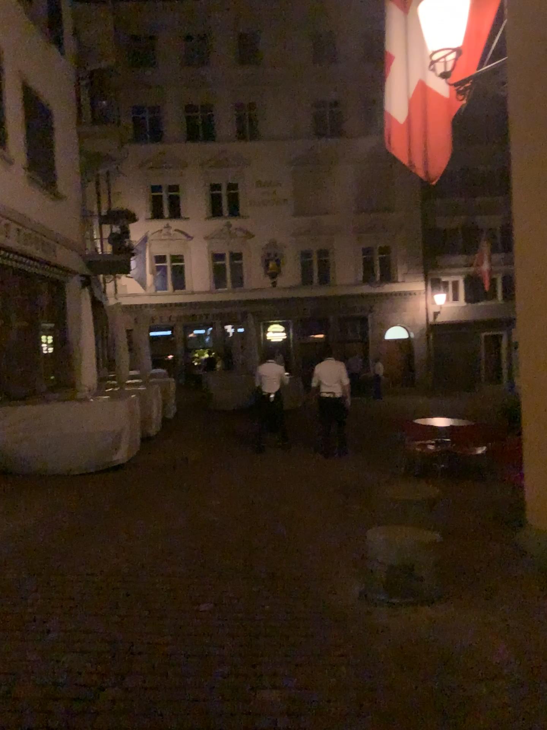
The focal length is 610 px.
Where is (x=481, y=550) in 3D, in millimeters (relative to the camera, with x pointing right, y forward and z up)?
(1547, 4473, -1428)

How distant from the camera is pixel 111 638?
331cm

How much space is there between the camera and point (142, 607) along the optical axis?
3.71 meters

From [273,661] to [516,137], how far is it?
380 cm

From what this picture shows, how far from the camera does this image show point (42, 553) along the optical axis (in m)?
4.68

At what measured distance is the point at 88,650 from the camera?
10.5 ft

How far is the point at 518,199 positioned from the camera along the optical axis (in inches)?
173

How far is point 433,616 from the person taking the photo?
352 cm

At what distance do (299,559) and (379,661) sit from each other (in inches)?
62.0

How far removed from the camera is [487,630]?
3326 mm

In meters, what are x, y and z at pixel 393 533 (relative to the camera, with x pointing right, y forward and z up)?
(0.81, 4.07, -1.18)

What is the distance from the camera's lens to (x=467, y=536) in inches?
187

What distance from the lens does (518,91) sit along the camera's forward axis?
13.9 ft

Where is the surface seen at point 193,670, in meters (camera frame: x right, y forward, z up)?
(-0.39, 3.02, -1.56)
